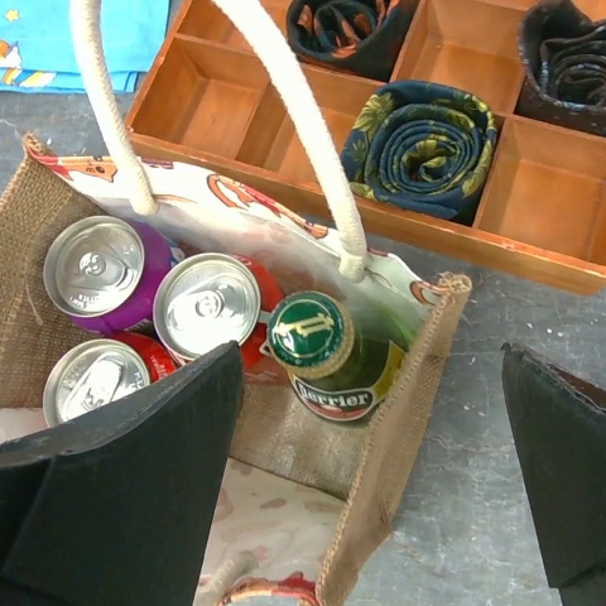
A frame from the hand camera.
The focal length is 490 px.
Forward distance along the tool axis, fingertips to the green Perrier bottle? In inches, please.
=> 0.3
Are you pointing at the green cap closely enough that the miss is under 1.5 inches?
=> yes
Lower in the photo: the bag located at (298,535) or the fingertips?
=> the bag located at (298,535)
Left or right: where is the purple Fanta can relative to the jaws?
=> left
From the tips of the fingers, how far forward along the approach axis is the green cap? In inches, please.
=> 0.4
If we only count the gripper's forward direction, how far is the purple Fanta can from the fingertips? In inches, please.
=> 3.6
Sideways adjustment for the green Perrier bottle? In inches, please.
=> left 0.4
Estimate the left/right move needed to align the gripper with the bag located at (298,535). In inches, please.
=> left 1.4
